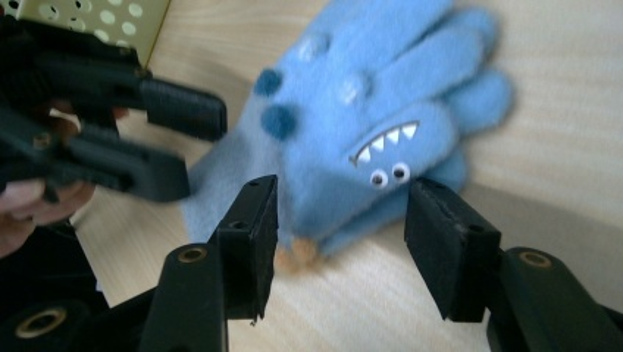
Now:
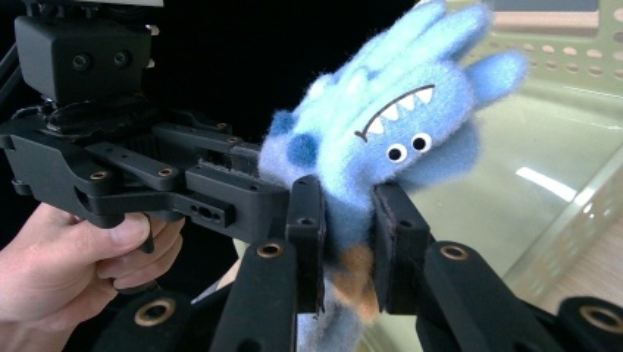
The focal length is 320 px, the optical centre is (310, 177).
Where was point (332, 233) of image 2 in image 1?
moved
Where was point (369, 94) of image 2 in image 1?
moved
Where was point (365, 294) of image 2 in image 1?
moved
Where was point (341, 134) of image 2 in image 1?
moved
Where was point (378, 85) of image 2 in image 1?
moved
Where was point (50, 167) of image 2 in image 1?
out of view
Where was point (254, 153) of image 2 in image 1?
moved
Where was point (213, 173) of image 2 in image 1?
moved
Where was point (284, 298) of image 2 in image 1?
on the gripper
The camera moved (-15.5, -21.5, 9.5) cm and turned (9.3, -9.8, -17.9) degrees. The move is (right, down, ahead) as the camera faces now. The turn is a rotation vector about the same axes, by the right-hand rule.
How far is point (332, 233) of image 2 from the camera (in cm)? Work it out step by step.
Match in image 1: it moved, so can't triangulate
Depth ≈ 9.4 cm
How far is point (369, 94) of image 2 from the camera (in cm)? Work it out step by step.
Match in image 1: it moved, so can't triangulate
Depth ≈ 9.3 cm
